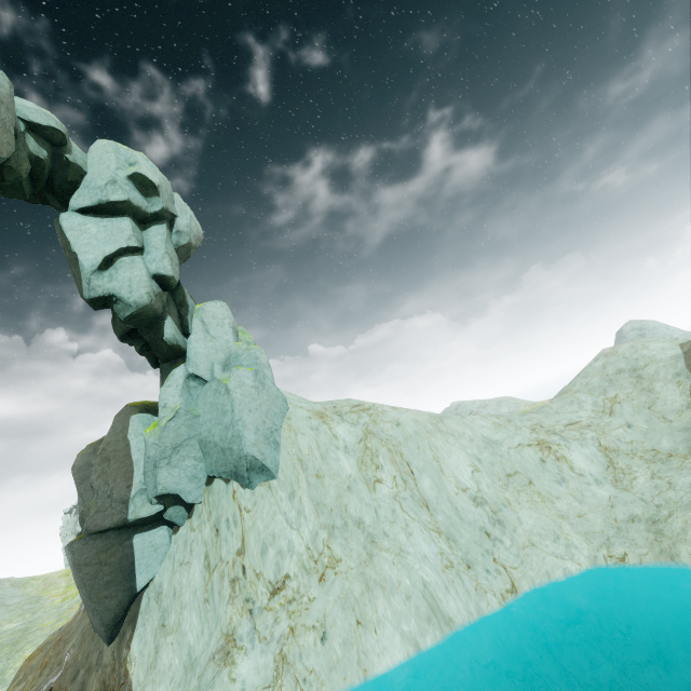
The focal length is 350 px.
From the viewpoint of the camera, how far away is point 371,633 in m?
13.1

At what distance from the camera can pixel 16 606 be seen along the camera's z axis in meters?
31.7

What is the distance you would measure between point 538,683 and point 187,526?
654 inches

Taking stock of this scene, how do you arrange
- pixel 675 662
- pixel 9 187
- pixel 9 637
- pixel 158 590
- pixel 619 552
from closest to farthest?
pixel 675 662, pixel 619 552, pixel 9 187, pixel 158 590, pixel 9 637

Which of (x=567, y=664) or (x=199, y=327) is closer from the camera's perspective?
(x=567, y=664)

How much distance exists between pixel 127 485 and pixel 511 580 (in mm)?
18842

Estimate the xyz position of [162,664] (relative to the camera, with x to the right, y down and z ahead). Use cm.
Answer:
(-809, 1411, 1528)

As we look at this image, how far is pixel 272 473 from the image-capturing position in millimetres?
18031

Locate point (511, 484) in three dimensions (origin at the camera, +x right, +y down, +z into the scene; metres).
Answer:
(8.32, 6.96, 17.34)

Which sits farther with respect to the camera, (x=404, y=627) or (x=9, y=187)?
(x=9, y=187)

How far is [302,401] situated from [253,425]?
4.60m

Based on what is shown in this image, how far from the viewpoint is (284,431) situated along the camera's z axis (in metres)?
19.5

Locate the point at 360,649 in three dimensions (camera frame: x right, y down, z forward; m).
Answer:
(0.54, 11.31, 12.85)

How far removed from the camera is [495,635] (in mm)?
12914

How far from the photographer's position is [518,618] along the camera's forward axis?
1318 cm

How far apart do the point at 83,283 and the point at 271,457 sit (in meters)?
12.4

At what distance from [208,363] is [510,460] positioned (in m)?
17.5

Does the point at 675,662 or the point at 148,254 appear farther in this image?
the point at 148,254

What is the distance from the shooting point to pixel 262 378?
67.4 ft

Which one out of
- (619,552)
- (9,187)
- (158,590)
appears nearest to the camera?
(619,552)

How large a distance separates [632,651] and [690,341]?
15521mm

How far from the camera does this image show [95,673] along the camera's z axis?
16.5 meters

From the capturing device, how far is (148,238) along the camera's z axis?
18484mm
